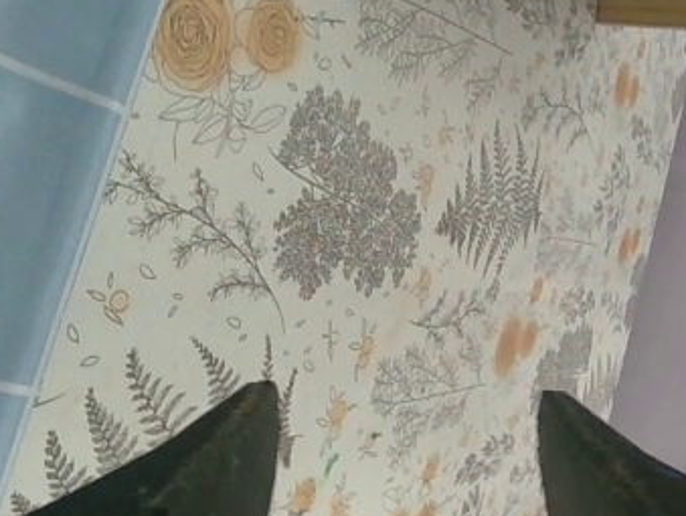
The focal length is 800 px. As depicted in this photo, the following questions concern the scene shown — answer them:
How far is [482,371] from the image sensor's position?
1.757 feet

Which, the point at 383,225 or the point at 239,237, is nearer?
the point at 239,237

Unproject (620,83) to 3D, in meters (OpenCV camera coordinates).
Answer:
(0.236, -0.148, 0.666)

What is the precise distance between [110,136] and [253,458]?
0.131m

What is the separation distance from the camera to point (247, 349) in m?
0.327

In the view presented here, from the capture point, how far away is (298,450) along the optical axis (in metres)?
0.371

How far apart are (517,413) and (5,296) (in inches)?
18.49

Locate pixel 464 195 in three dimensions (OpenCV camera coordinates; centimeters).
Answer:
(7.1, -3.6, 46.3)

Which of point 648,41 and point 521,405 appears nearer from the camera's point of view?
point 521,405

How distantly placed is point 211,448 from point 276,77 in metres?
0.224

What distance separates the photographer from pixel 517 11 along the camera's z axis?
0.474m

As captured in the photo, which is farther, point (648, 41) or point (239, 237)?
point (648, 41)

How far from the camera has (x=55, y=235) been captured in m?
0.226

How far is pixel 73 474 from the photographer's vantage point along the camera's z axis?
0.265m

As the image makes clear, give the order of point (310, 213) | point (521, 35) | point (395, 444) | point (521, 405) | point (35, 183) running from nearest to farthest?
point (35, 183)
point (310, 213)
point (395, 444)
point (521, 35)
point (521, 405)

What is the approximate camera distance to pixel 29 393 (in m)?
0.222

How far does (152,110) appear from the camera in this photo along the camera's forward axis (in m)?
0.266

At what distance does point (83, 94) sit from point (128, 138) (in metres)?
0.033

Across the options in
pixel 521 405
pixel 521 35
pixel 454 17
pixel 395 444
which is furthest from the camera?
pixel 521 405

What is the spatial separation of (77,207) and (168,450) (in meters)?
0.136

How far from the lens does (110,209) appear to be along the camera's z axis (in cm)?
25.9

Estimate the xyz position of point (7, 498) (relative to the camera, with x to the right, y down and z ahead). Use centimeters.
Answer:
(-10.2, 7.3, 24.6)

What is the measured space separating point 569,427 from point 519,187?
42.6 centimetres
